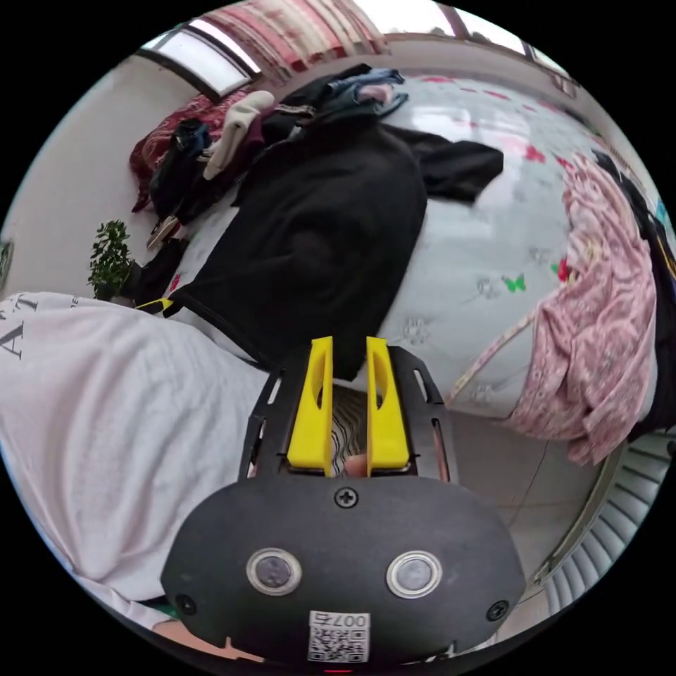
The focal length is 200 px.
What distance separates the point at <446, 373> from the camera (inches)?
around 8.8 inches
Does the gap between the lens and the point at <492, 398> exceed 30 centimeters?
no
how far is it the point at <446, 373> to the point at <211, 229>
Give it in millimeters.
around 854 millimeters
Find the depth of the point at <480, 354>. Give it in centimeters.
around 20.8 centimeters
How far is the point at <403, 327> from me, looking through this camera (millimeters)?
around 250 millimeters
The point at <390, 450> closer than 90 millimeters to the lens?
yes
